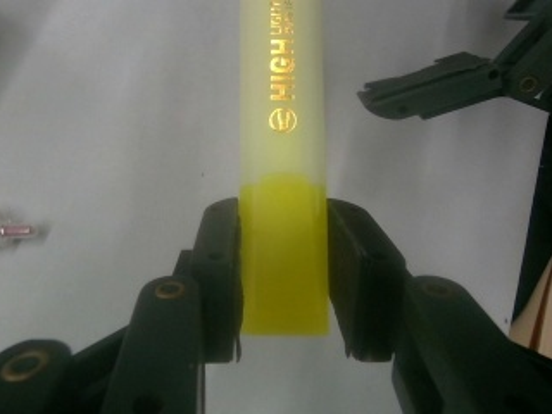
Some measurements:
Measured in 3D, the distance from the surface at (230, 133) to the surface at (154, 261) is 66 millimetres.
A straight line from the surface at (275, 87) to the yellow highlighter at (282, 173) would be 21 millimetres long.
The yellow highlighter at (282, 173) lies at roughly 86 millimetres from the camera.
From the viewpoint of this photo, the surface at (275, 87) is 90 millimetres away.
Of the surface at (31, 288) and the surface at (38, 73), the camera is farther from the surface at (38, 73).
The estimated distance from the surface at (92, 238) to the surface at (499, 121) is 206 millimetres.
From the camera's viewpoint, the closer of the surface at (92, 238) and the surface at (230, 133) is the surface at (92, 238).
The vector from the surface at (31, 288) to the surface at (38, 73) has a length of 96 millimetres.
